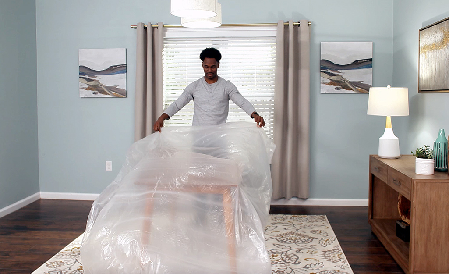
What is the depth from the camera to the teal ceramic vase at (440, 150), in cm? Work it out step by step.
Opposite edges: (440, 129), (440, 171)
Real span across the line of sight ~ 29.2 cm
Span in pixels = 171 - 129 = 42 px
Focal length ~ 410 px
Distance = focal length * real span / span in pixels = 410 * 29.2 / 42 = 285.0 cm
